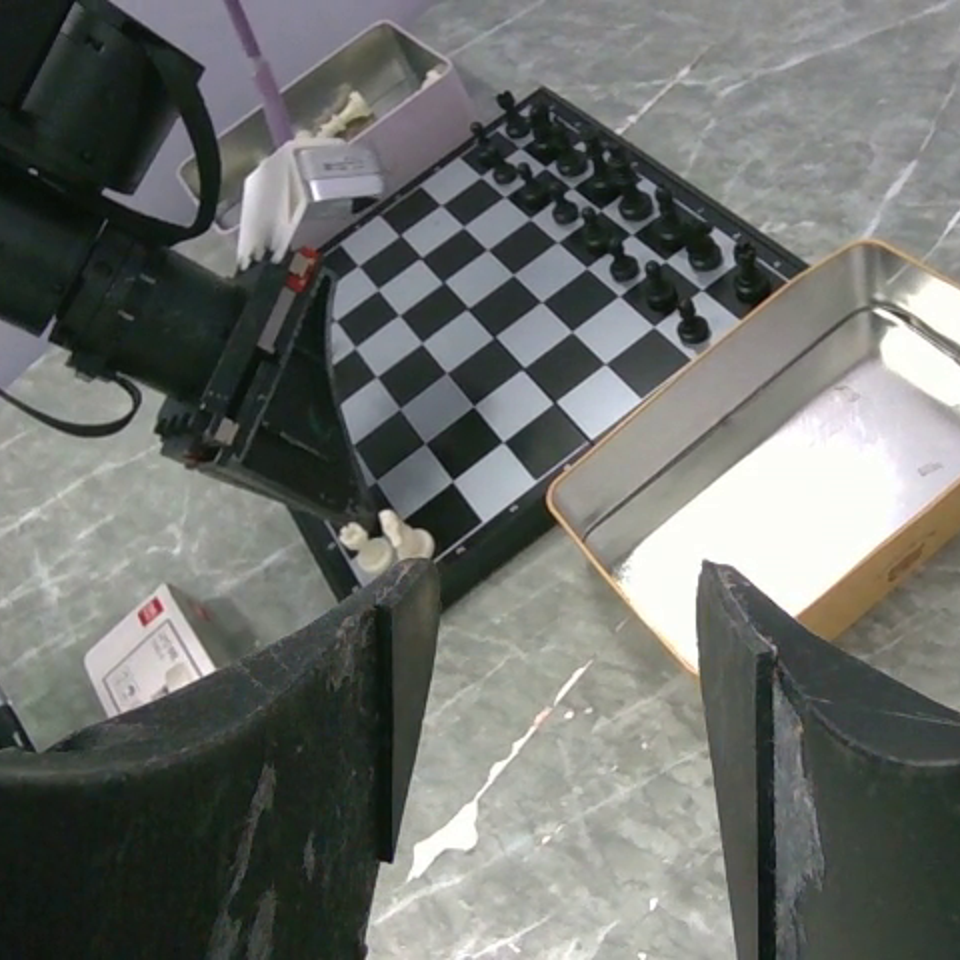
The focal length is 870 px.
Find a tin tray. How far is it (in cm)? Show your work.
Location: (833, 441)
Endpoints: (725, 336), (921, 563)
Apparent span = sqrt((921 - 725)^2 + (563 - 336)^2) = 300 px
Real span ≈ 12.8 cm
Distance = focal length * real span / apparent span = 870 * 12.8 / 300 = 37.1 cm
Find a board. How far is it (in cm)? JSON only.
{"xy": [503, 349], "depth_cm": 46.5}
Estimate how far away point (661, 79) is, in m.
0.573
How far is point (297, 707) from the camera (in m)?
0.084
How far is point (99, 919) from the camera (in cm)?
5.5
